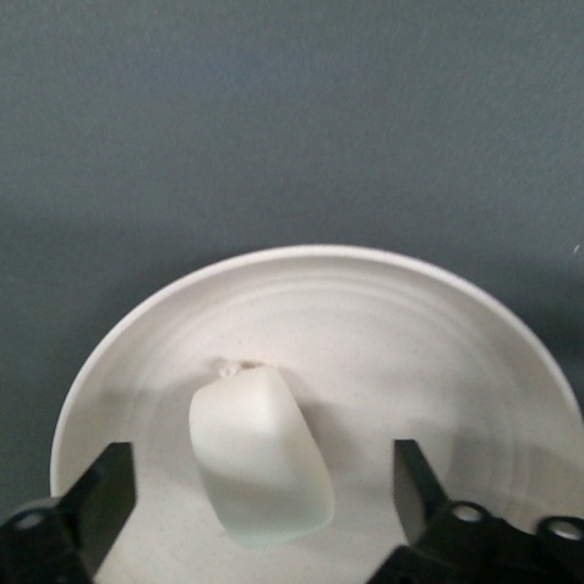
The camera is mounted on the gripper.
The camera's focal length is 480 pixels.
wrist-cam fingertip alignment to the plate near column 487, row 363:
83 millimetres to the right and 35 millimetres up.
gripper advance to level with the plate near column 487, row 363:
18 millimetres.
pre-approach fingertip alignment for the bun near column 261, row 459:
1 millimetre to the left and 10 millimetres up.
